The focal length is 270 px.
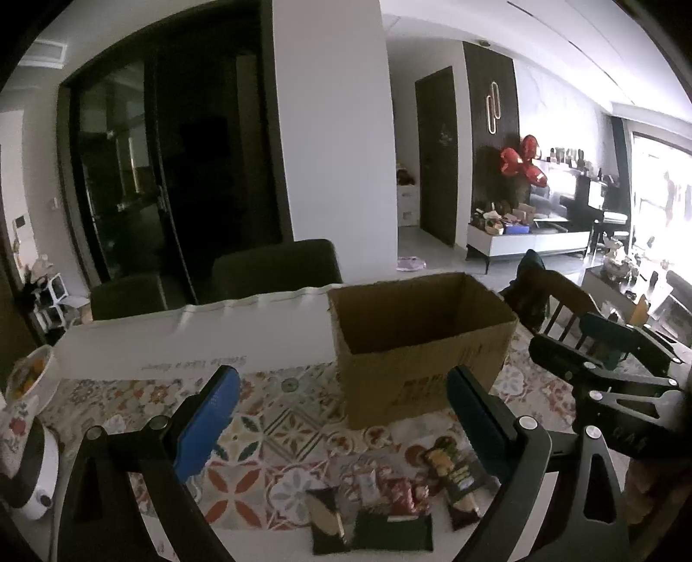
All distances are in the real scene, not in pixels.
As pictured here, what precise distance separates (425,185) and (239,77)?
8.855 ft

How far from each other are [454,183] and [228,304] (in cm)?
268.6

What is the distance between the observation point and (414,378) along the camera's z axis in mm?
297

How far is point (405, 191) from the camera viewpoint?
131.18 inches

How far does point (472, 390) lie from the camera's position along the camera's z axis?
0.087 metres

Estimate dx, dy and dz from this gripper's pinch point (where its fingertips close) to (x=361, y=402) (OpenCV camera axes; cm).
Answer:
(2.3, 9.8, 17.6)

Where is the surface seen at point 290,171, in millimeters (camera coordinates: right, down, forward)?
(-264, -624, 1233)

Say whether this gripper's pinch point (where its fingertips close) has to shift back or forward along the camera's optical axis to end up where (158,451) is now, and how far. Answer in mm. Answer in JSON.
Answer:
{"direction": "back", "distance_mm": 78}

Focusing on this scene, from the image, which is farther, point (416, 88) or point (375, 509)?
point (416, 88)

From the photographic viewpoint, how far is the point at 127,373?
442 mm

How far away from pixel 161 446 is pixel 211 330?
0.590m

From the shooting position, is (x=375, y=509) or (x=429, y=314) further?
(x=429, y=314)

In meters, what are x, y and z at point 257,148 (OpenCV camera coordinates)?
(-0.474, -0.808, 1.258)

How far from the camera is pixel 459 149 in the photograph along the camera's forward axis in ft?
7.260

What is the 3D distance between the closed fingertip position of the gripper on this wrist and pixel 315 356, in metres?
0.371

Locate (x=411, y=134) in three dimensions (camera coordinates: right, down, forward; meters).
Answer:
(0.950, -2.216, 3.121)

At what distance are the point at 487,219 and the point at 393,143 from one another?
1.313m

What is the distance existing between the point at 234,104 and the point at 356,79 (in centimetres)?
68.4

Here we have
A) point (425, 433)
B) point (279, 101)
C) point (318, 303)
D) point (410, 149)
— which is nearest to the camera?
point (425, 433)

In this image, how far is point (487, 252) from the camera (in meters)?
2.137

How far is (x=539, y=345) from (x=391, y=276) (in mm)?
1550

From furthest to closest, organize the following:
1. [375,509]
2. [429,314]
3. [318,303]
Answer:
[318,303]
[429,314]
[375,509]

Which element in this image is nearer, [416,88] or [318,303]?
[318,303]

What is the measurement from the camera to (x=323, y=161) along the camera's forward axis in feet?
4.075

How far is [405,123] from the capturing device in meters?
3.172

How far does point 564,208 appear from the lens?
2382mm

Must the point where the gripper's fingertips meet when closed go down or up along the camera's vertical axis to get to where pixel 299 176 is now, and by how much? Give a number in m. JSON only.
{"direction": "up", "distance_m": 0.636}
